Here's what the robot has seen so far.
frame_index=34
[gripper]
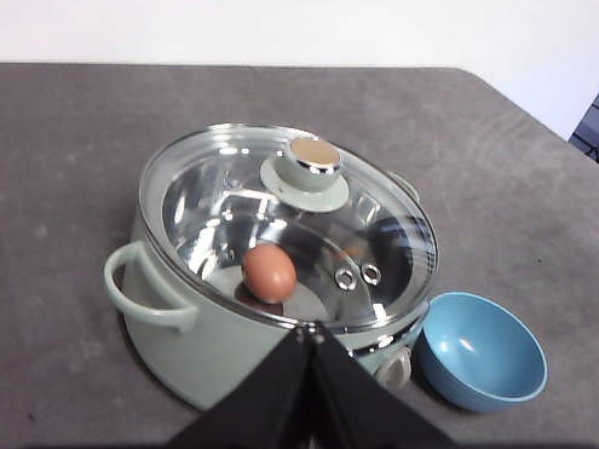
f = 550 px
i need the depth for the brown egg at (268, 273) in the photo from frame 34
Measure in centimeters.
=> 47.1 centimeters
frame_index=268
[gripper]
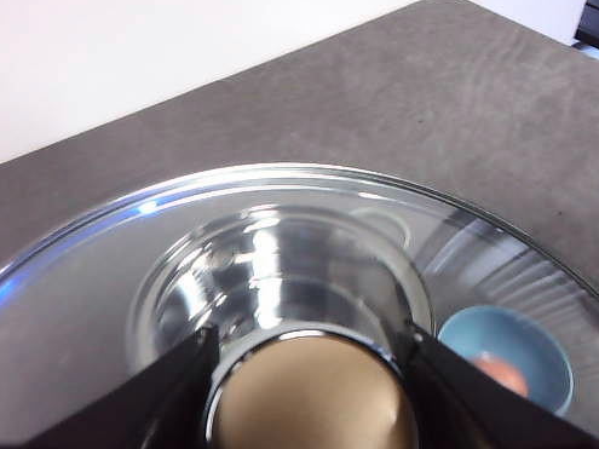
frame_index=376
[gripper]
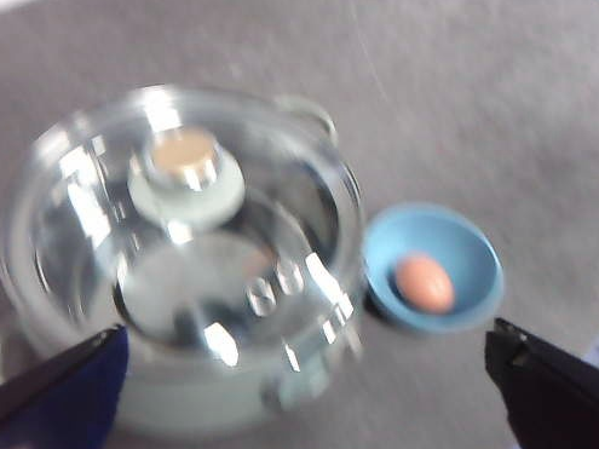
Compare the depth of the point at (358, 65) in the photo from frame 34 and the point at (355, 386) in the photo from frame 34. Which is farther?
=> the point at (358, 65) in the photo from frame 34
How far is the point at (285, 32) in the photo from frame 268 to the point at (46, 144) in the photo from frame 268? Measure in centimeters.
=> 43.7 centimeters
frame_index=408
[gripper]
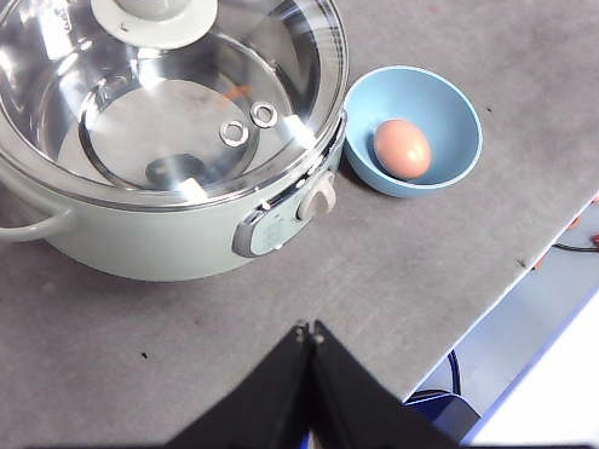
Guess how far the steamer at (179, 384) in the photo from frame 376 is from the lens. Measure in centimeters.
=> 31.0 centimeters
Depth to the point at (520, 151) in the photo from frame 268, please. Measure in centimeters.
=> 77.1 centimeters
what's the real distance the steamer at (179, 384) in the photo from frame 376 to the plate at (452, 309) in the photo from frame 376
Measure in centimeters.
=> 25.6 centimeters
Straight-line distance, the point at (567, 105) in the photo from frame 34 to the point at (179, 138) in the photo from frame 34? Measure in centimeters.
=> 146.6 centimeters
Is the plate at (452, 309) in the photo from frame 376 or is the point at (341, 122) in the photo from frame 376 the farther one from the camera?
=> the point at (341, 122) in the photo from frame 376
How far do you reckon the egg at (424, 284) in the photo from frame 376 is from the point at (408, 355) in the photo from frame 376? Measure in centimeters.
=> 6.4 centimeters
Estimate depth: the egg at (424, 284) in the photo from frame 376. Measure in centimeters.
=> 47.2 centimeters
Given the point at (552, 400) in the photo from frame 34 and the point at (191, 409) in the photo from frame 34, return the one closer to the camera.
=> the point at (191, 409) in the photo from frame 34
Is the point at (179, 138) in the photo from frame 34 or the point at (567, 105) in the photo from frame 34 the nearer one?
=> the point at (179, 138) in the photo from frame 34
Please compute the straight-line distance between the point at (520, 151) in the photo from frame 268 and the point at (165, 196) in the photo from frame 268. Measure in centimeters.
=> 64.3 centimeters
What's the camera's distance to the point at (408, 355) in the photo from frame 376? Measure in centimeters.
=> 47.3 centimeters
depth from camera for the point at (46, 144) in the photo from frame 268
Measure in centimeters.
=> 81.2 centimeters
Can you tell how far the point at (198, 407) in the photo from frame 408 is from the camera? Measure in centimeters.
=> 39.3 centimeters
